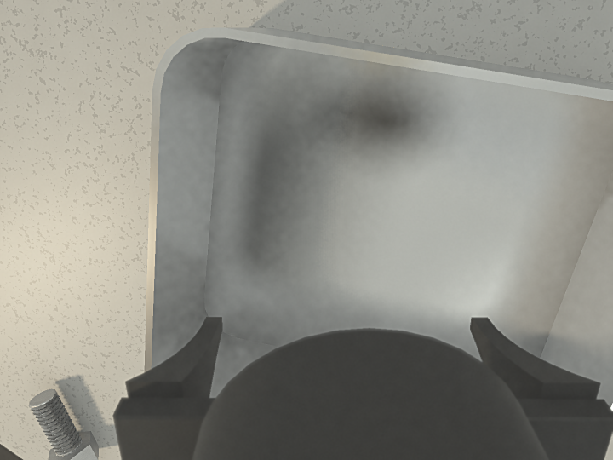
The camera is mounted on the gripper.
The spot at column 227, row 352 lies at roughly 0.327 meters from the camera.
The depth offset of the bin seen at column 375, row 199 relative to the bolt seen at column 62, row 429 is -0.082 meters.
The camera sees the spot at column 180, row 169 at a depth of 0.248 meters.
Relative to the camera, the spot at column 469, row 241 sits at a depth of 0.295 meters.
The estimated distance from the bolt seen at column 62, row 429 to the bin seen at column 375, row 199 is 0.286 meters.
